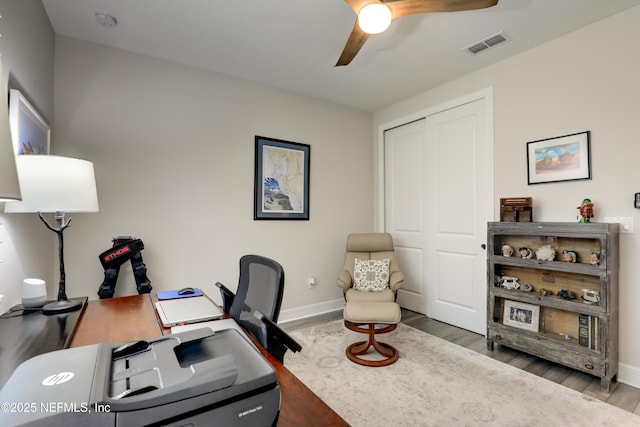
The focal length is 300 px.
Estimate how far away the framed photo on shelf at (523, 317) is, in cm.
262.9
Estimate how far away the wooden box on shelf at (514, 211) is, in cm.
276.0
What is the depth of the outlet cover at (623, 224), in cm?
224.0
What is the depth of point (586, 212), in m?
2.334
